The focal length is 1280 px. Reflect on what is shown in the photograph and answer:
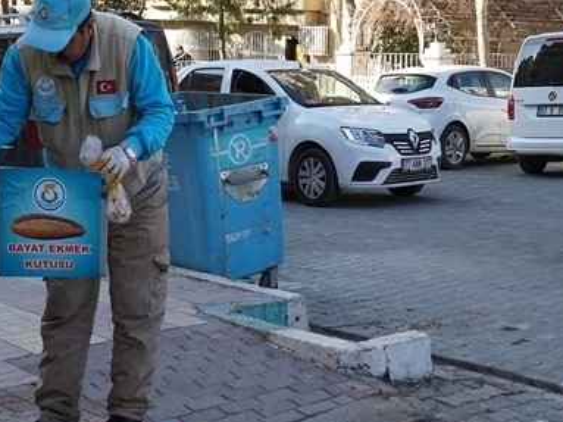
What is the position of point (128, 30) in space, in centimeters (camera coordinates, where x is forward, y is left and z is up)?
(485, 57, 68)

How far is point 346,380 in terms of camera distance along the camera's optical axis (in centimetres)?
656

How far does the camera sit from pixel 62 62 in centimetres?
478

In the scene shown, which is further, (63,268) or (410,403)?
(410,403)

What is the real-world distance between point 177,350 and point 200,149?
7.34ft

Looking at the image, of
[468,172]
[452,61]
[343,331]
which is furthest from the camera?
[452,61]

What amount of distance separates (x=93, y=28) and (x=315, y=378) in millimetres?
2520

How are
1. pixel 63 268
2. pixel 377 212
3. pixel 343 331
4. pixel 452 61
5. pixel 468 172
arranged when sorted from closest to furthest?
1. pixel 63 268
2. pixel 343 331
3. pixel 377 212
4. pixel 468 172
5. pixel 452 61

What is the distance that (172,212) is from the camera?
8.98 metres

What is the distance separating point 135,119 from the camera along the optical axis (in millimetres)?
4916

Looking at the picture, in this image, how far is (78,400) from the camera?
5.03m

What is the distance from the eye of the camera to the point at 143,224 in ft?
16.0

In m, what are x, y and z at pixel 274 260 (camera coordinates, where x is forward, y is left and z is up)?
(9.24, 0.05, -0.36)

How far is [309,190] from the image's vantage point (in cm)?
1507

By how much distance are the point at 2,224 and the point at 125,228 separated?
0.52 metres

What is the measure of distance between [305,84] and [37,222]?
1133 cm

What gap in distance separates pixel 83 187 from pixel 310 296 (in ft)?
16.9

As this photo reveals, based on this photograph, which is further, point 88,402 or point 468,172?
point 468,172

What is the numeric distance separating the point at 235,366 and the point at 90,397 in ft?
2.95

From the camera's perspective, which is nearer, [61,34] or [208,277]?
[61,34]

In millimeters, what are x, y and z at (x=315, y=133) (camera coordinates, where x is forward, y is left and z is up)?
(14825, -393, 903)

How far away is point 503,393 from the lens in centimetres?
683

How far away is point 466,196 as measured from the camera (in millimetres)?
15852
